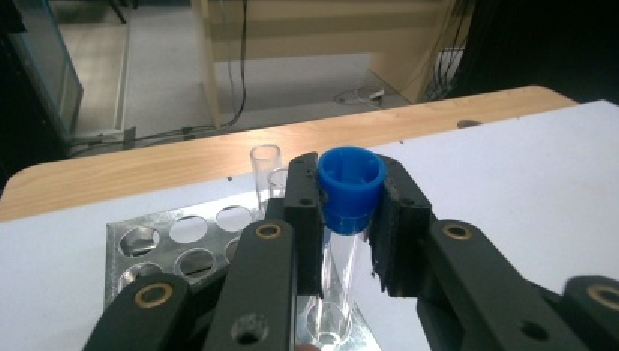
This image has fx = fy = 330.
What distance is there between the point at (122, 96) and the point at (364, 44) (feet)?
4.4 ft.

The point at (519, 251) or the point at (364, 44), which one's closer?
The point at (519, 251).

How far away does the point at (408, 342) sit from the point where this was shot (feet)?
0.7 ft.

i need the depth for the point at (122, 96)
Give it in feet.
5.8 ft.

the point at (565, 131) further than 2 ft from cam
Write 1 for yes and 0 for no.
0

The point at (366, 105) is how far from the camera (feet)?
6.1 ft.

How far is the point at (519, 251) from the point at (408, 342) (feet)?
0.4 ft.

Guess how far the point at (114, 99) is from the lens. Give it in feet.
5.8 ft.

